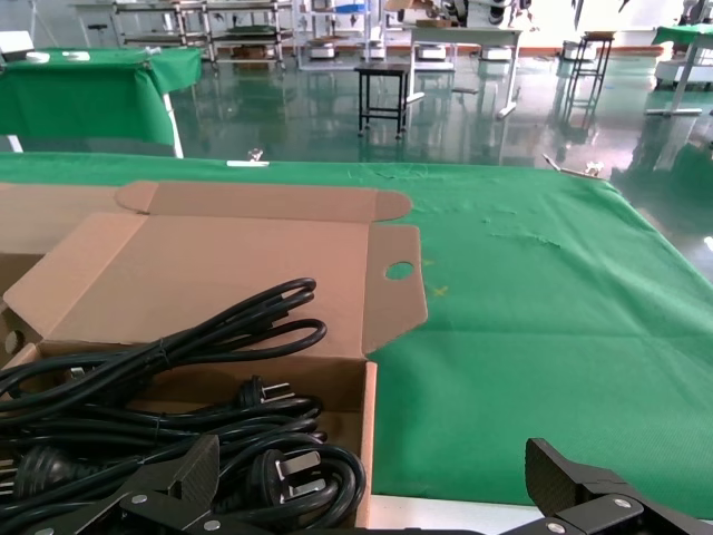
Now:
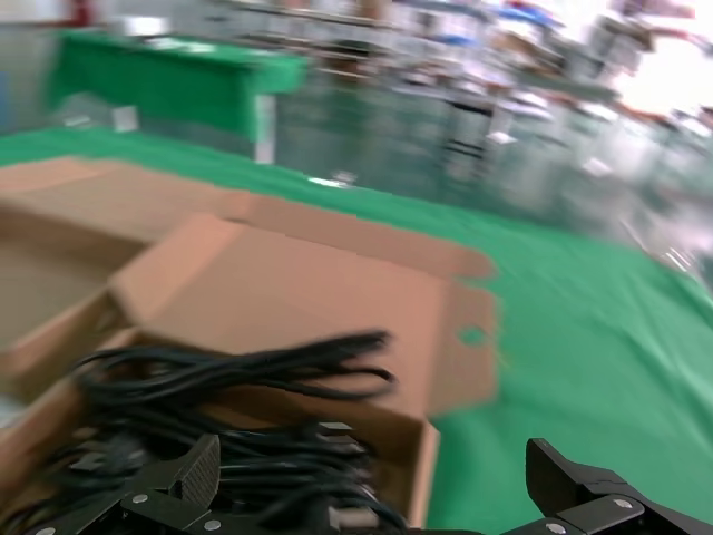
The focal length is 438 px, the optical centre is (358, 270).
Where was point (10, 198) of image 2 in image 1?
out of view
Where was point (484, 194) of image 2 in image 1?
[410, 155]
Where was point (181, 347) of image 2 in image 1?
[95, 348]
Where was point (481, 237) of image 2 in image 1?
[402, 185]
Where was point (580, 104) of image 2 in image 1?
[485, 52]
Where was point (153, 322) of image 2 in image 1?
[60, 331]
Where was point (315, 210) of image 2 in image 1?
[221, 184]
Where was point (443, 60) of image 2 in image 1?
[347, 31]
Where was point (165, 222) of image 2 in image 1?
[63, 230]
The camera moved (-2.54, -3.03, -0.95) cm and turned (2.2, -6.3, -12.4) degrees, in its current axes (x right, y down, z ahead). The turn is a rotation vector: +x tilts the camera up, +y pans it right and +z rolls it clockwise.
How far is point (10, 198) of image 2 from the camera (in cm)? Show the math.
In image 1: out of view, so can't triangulate
Estimated depth ≈ 50.4 cm
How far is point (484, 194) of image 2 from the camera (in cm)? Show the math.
In image 1: (410, 155)
Lens distortion: small
Without the rotation = (410, 155) rotated by (-2.2, 6.3, 12.4) degrees = (481, 190)
Disparity in y = 190 - 194 = -4 px, too small to triangulate
Estimated depth ≈ 274.2 cm
